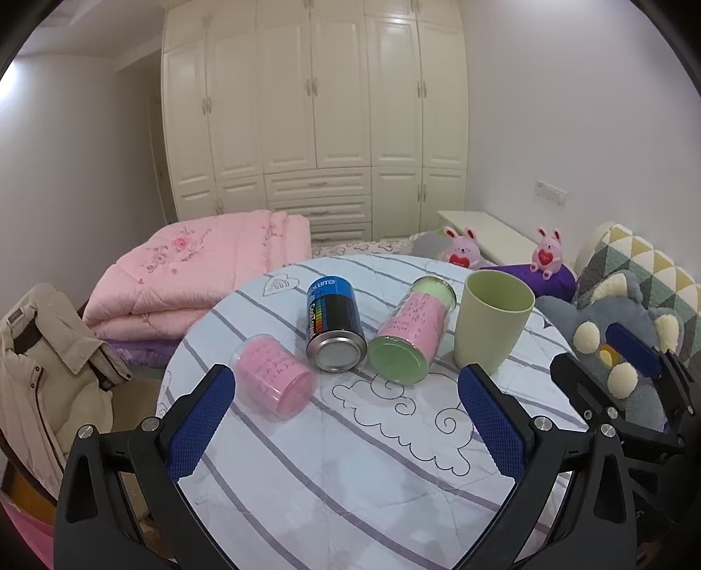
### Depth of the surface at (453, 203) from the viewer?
~1.98 m

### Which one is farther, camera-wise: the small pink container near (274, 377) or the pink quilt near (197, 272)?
the pink quilt

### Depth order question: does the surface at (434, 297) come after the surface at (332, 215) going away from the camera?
no

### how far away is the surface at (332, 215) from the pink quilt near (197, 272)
~1.32 m

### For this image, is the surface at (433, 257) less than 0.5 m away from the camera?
no

